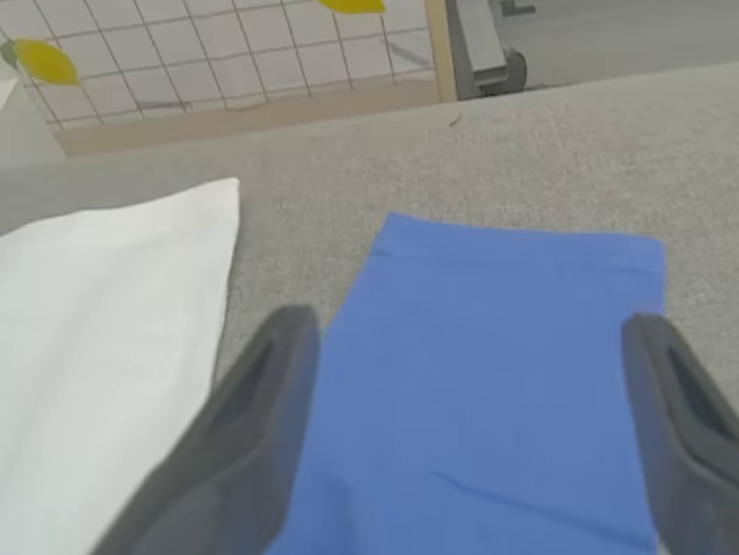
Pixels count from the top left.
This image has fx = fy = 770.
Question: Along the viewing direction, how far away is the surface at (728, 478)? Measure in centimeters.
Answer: 7.7 cm

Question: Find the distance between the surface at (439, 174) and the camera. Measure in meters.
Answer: 0.314 m

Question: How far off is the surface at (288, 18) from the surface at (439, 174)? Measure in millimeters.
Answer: 566 mm

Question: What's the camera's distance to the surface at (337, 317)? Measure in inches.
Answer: 10.1 in

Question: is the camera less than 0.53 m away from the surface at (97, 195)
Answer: yes

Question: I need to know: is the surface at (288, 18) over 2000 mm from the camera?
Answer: no

